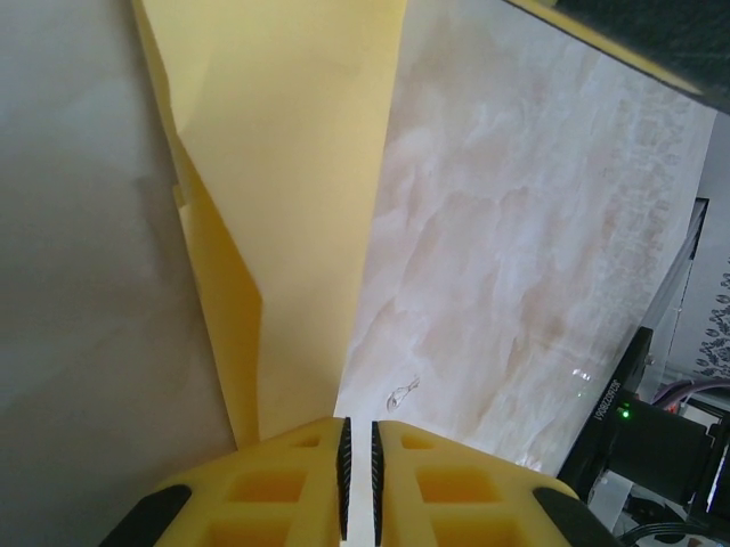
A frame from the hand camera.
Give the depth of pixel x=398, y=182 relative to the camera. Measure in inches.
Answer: 4
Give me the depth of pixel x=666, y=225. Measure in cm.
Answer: 36
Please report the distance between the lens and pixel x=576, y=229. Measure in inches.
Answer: 8
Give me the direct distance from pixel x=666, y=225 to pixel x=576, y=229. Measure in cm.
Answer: 23
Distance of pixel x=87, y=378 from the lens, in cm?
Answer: 6
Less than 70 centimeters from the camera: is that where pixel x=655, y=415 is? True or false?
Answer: true
